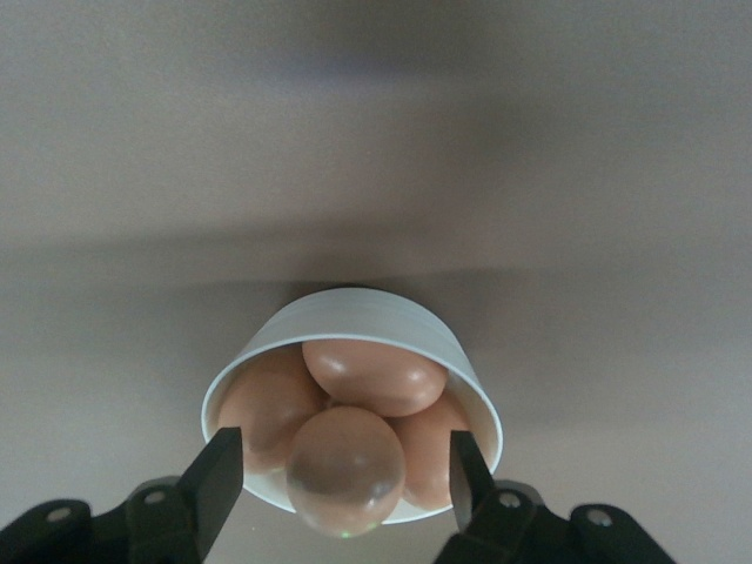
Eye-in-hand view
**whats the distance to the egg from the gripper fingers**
1.8 cm

